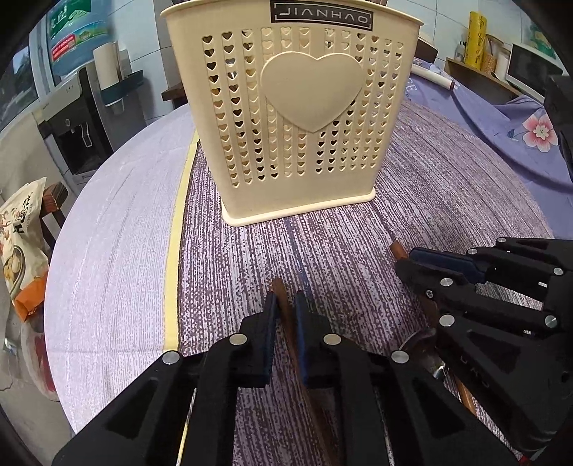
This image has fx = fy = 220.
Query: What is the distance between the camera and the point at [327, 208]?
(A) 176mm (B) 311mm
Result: (A)
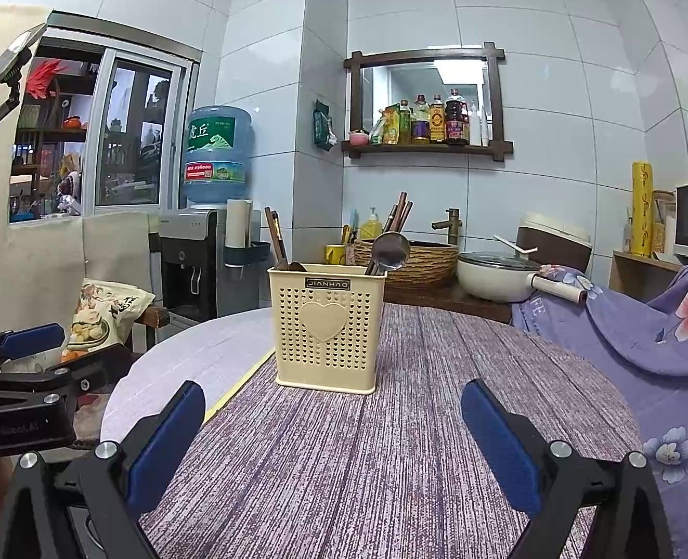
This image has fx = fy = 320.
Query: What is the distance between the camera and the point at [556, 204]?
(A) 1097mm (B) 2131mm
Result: (A)
